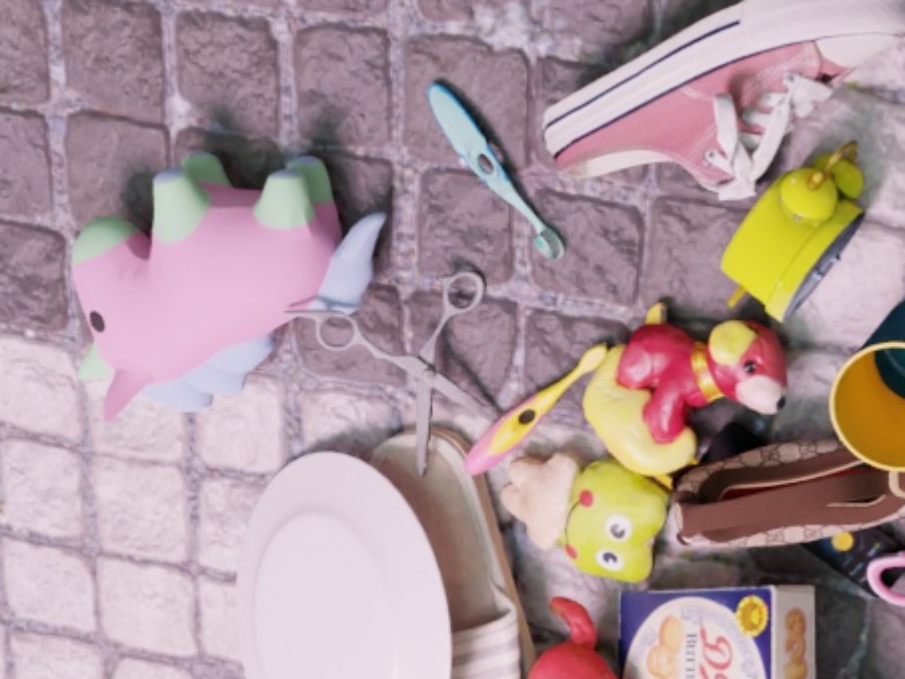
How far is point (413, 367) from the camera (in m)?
1.20
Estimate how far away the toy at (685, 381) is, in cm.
116.4
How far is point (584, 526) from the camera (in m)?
1.21
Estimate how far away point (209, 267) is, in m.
1.15
